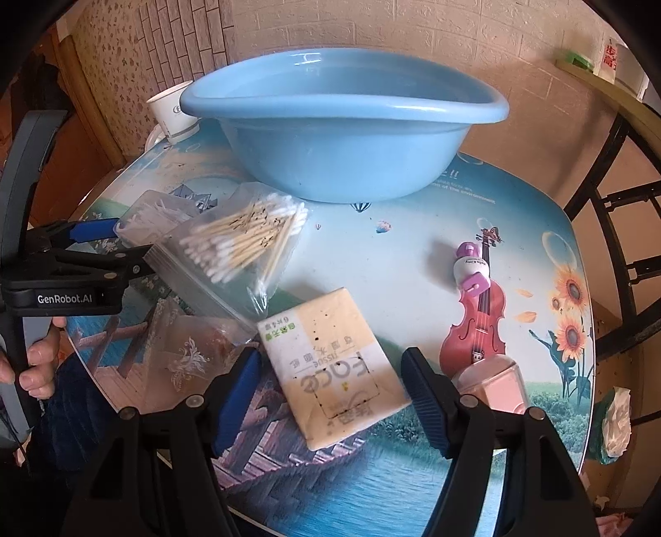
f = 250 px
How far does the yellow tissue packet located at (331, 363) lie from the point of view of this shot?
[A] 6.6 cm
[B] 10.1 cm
[B] 10.1 cm
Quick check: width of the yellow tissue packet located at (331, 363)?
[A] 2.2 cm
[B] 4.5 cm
[B] 4.5 cm
